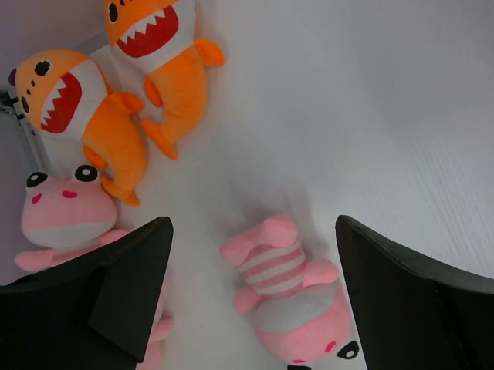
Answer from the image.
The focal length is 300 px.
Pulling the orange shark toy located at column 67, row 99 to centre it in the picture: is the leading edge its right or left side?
right
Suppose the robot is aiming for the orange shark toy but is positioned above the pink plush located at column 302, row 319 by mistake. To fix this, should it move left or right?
left
